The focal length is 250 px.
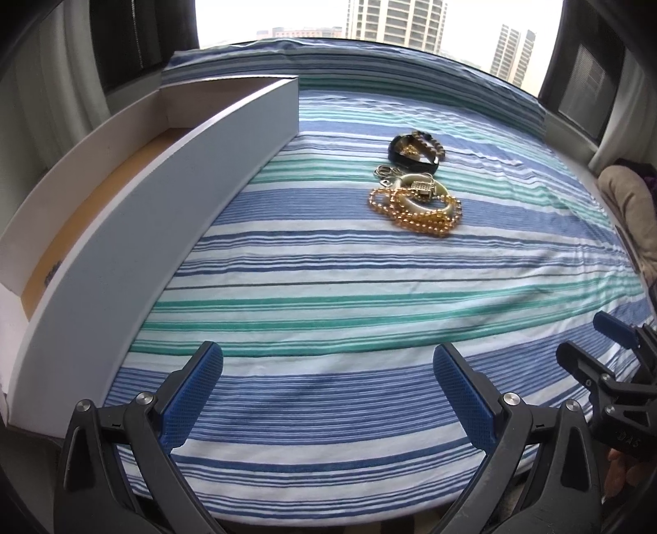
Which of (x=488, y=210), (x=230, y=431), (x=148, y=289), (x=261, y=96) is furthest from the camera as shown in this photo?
(x=488, y=210)

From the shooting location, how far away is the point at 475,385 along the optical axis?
0.074m

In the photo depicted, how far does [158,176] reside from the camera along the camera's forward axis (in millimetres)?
153

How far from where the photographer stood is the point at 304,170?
0.303 m

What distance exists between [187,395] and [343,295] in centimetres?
15.2

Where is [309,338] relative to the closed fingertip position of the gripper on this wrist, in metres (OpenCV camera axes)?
(-0.013, 0.015, 0.058)

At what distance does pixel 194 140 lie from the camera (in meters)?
0.173

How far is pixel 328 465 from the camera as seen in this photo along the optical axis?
13.6 centimetres

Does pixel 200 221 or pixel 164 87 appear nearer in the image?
pixel 200 221

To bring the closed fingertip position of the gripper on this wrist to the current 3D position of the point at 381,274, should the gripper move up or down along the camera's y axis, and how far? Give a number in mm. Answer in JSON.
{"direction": "up", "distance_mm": 33}

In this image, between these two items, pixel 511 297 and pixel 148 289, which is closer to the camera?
pixel 148 289

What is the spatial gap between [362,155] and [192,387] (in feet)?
1.128

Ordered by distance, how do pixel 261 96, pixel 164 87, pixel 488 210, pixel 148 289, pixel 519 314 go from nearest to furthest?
pixel 148 289, pixel 519 314, pixel 261 96, pixel 488 210, pixel 164 87

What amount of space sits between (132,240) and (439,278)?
0.874 ft

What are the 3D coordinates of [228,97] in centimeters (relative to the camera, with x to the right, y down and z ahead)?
(-15.8, -28.2, 31.6)

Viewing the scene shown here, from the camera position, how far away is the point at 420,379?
0.564 ft

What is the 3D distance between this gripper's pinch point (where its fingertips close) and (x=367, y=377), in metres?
0.067

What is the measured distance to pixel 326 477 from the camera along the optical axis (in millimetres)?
130

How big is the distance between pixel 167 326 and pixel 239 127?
0.206 m

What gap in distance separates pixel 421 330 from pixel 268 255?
0.149 m

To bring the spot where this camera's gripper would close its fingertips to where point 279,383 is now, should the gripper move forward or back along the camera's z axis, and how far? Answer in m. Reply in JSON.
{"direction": "forward", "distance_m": 0.036}

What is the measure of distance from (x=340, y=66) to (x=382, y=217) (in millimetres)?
496

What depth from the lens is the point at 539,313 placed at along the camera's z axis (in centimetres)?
20.4

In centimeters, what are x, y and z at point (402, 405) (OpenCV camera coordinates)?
(5.6, 9.7, 16.1)

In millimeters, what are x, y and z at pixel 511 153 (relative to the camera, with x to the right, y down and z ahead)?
(421, -270, 415)

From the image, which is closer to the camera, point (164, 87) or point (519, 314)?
point (519, 314)

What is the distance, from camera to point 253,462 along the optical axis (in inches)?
5.22
